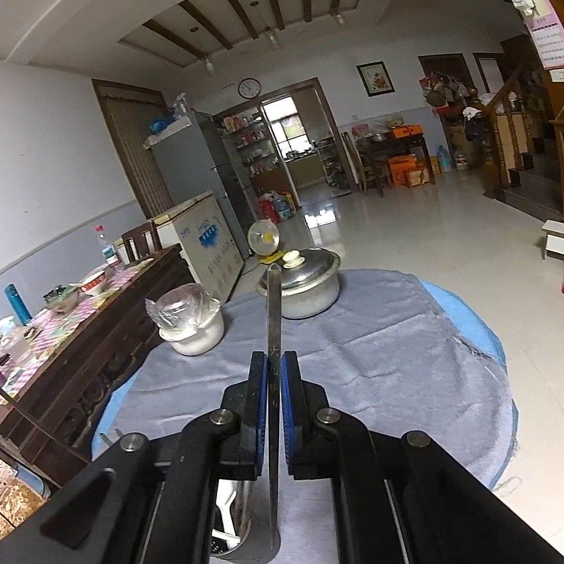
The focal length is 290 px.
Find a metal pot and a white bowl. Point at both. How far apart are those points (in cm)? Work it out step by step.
Metal pot: at (311, 271), depth ~ 67.6 cm
White bowl: at (190, 343), depth ~ 70.8 cm
Gap across the image ~ 34.9 cm
Depth gap = 70.8 - 67.6 = 3.2 cm
Distance = sqrt(gap across the image**2 + depth gap**2) = sqrt(34.9**2 + 3.2**2) = 35.0 cm
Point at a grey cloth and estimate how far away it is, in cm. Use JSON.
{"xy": [386, 354], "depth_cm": 49.9}
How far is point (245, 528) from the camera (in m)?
0.211
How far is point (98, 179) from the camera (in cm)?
208.1
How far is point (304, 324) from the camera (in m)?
0.689
